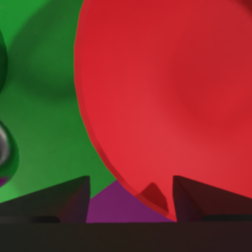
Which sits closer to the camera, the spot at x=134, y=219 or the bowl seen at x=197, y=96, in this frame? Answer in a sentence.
In this photo, of the spot at x=134, y=219 and the bowl seen at x=197, y=96, the one closer to the camera is the bowl seen at x=197, y=96.
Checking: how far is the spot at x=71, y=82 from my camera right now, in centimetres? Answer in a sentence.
The depth at the spot at x=71, y=82 is 16.6 centimeters.
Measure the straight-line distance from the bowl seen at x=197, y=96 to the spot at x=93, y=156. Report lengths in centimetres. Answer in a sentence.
Measured in 3D, the distance from the bowl seen at x=197, y=96 to the spot at x=93, y=156 is 7.2 centimeters.
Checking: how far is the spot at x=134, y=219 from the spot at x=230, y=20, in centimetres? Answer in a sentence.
The actual distance between the spot at x=134, y=219 and the spot at x=230, y=20 is close to 13.4 centimeters.
